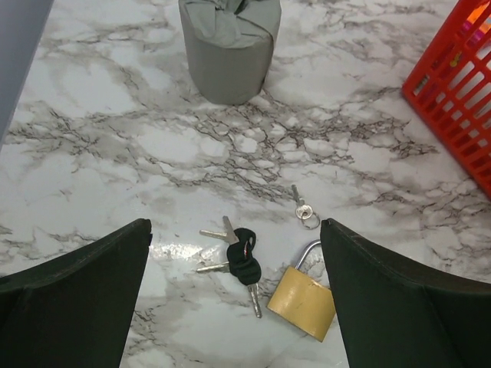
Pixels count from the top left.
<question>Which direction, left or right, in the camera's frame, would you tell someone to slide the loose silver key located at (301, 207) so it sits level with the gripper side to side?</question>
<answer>left</answer>
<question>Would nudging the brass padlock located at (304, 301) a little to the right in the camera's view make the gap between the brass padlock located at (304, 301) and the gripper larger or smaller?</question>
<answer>larger</answer>
